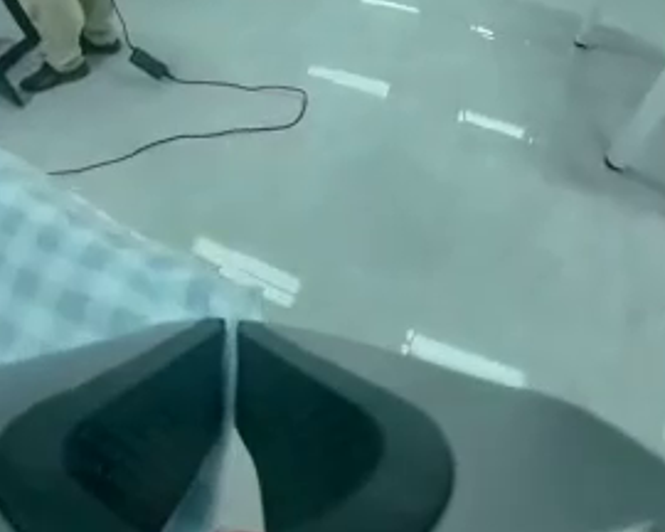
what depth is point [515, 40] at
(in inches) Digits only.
48.8

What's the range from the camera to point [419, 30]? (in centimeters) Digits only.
120.8

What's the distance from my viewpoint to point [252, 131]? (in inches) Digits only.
36.6

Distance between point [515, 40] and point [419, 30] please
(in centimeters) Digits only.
39.2

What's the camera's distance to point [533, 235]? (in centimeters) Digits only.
88.2

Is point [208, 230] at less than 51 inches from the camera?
Yes.

